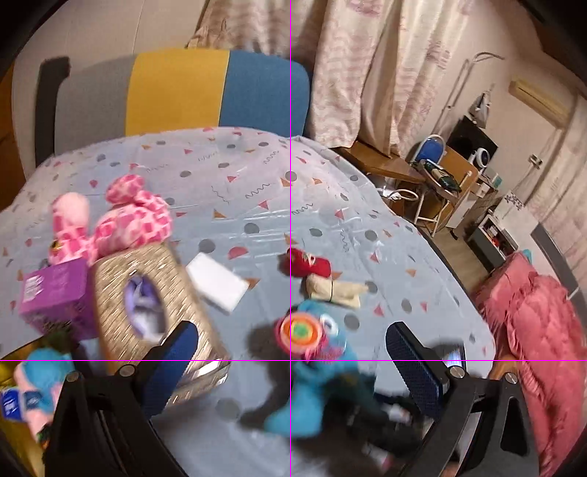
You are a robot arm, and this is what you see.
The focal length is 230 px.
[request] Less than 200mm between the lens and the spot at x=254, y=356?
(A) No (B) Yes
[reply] (A) No
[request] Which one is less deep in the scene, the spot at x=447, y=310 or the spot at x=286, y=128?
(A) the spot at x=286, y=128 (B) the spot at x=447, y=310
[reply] (B) the spot at x=447, y=310
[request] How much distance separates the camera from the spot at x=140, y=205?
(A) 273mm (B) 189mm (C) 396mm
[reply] (A) 273mm
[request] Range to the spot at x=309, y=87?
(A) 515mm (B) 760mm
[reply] (B) 760mm
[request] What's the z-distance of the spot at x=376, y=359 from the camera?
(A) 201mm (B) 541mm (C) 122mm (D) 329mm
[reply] (D) 329mm
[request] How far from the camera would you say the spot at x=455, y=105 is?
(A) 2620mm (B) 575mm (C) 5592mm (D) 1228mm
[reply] (D) 1228mm
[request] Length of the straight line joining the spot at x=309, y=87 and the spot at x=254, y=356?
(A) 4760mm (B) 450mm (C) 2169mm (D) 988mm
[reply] (D) 988mm
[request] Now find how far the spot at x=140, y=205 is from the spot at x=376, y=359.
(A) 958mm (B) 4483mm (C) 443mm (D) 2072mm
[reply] (C) 443mm
